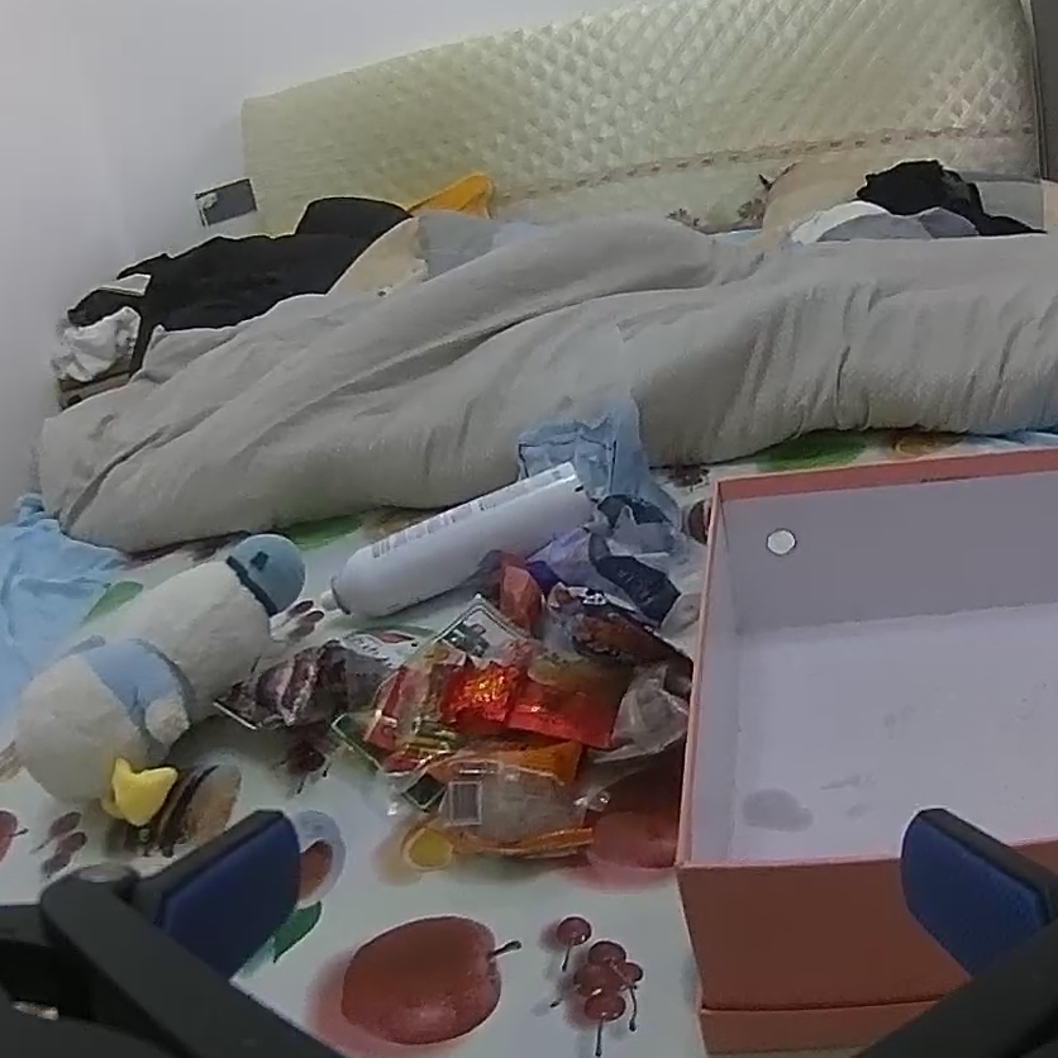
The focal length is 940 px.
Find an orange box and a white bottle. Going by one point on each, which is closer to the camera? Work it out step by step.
Orange box: pixel (1054, 648), depth: about 56.3 cm
White bottle: pixel (429, 557), depth: about 73.7 cm
Compare the depths: 56.3 < 73.7
Answer: orange box
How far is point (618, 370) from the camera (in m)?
0.862
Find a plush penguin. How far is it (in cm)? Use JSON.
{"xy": [105, 716], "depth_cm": 54.8}
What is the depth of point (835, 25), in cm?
170.5
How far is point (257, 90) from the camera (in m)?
1.945
